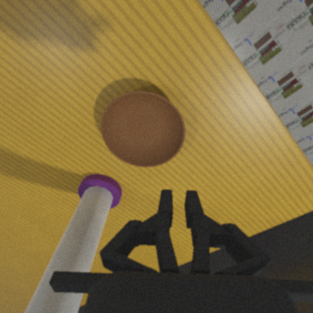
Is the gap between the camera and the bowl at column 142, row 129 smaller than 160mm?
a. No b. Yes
a
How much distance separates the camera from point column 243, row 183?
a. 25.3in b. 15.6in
b
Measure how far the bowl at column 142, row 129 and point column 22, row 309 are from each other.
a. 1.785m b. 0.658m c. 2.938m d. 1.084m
d
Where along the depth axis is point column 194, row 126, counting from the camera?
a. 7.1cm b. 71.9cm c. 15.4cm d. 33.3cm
d
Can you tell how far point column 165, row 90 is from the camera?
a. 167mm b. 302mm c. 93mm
b
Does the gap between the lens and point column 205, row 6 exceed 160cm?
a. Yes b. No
b
